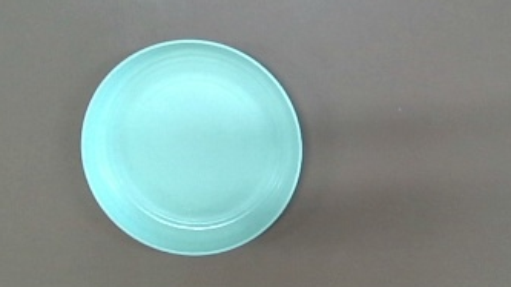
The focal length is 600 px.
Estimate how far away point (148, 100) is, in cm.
54.7
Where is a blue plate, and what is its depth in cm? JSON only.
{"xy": [191, 141], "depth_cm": 55.4}
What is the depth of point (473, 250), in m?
0.569
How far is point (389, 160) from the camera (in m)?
0.556
